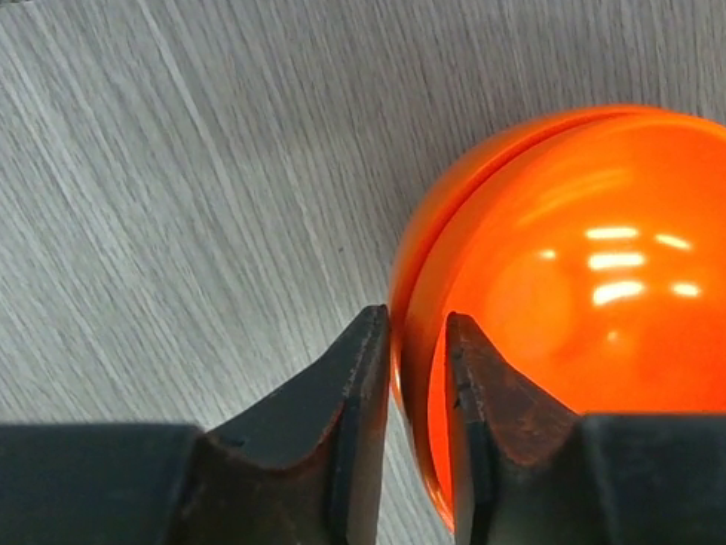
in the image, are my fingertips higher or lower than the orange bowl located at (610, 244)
lower
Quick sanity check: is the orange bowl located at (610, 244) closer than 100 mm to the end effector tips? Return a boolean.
true
